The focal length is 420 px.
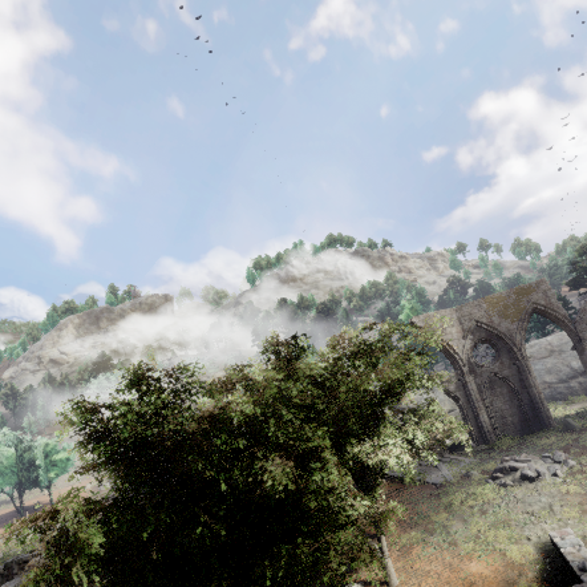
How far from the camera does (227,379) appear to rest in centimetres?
1360

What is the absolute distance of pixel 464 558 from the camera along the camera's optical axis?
15.6 meters

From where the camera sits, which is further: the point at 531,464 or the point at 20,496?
the point at 20,496

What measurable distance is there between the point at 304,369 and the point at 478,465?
693 inches

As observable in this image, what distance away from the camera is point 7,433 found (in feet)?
230

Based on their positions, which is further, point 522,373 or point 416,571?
point 522,373

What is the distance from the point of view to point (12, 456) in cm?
5508

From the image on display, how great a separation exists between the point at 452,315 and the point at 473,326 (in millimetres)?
1628

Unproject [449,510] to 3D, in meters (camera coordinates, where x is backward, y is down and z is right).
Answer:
(-19.56, 10.55, 7.49)

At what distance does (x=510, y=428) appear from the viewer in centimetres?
2833

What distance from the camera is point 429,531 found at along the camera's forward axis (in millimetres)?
18238

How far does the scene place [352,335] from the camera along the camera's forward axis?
19463 mm

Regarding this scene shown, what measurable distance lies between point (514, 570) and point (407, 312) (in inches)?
1664

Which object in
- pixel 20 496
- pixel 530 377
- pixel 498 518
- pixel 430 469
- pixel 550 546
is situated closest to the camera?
pixel 550 546

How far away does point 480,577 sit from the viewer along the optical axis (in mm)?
14219

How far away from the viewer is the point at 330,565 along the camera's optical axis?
25.7 feet

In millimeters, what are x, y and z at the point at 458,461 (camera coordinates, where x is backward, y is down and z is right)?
(-25700, 10668, 10329)

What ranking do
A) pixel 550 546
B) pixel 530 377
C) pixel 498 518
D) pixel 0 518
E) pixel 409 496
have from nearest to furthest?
1. pixel 550 546
2. pixel 498 518
3. pixel 409 496
4. pixel 530 377
5. pixel 0 518

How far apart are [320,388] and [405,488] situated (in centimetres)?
1408

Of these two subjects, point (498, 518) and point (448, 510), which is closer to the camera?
point (498, 518)

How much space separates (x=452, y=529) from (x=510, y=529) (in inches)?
93.8

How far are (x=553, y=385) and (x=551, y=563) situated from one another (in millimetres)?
30240

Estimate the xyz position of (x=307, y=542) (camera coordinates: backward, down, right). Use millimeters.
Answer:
(-8363, 5190, 290)
